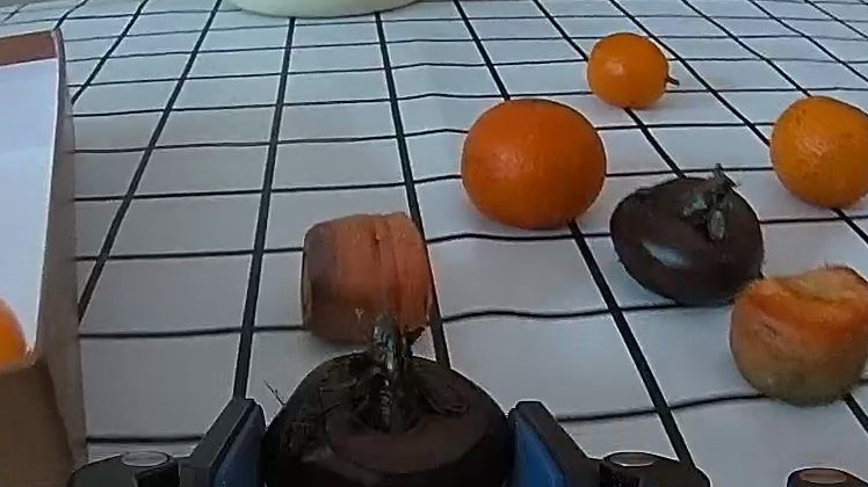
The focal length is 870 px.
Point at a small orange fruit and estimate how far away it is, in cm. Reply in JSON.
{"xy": [534, 164], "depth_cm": 24.1}
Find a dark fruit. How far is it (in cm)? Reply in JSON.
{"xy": [385, 452], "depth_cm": 13.4}
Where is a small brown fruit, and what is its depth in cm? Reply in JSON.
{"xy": [804, 332], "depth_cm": 17.3}
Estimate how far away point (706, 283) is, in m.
0.211
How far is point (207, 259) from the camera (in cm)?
24.6
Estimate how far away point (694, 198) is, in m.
0.218
